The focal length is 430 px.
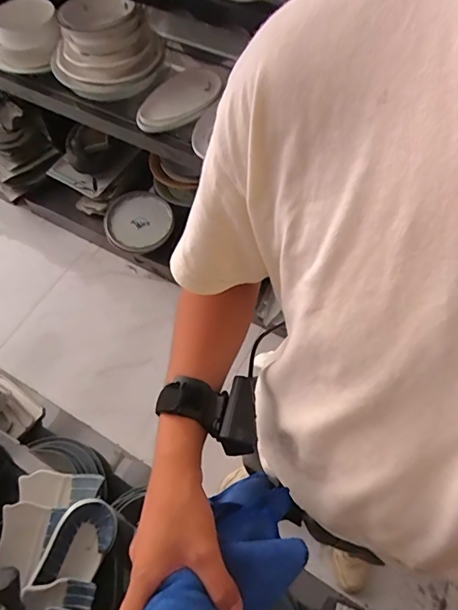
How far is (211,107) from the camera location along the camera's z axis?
122.3 centimetres

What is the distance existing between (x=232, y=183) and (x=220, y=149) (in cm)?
2.2

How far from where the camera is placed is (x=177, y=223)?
1575 mm

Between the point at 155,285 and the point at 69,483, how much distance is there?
3.081 ft

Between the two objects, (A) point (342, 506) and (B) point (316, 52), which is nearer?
(B) point (316, 52)

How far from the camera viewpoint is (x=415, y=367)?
234 mm

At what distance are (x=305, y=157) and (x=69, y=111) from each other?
1343 mm

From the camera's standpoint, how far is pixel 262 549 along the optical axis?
0.36 meters

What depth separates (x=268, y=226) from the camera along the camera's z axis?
28.1 cm

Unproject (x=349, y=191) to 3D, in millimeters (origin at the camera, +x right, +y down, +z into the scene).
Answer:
(61, -57, 217)

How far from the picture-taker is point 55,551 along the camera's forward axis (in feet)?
2.11

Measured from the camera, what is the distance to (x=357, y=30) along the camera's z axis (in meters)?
0.20

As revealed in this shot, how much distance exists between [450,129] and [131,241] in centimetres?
140.0

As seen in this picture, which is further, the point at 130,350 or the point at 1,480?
the point at 130,350

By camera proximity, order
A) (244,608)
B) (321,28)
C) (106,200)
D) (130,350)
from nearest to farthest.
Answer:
(321,28)
(244,608)
(130,350)
(106,200)

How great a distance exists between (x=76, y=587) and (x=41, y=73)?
136.2 centimetres

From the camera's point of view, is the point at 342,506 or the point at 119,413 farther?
the point at 119,413

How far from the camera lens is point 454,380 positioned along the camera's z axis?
8.88 inches

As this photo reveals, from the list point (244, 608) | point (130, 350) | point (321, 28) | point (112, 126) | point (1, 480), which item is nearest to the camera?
point (321, 28)

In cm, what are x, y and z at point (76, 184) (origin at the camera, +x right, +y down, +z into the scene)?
(-59.5, -46.9, 167.8)

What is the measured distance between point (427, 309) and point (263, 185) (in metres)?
0.12

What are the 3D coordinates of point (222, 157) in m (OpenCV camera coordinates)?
(-0.004, -0.092, 0.268)

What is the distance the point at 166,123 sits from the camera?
1177 millimetres
